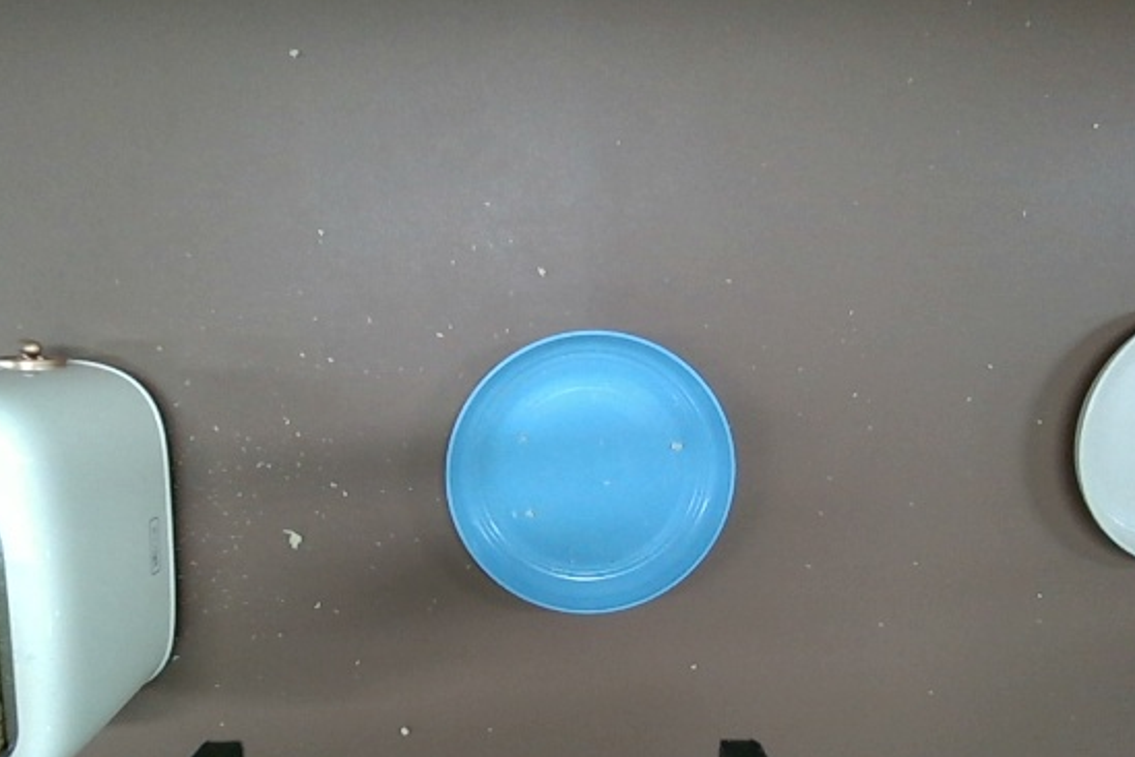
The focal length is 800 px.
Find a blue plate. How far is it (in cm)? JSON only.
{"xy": [592, 456], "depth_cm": 56.4}
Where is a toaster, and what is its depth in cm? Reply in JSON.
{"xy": [40, 449], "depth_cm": 40.2}
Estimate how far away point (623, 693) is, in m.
0.606
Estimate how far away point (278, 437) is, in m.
0.553
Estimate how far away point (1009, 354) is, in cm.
57.7
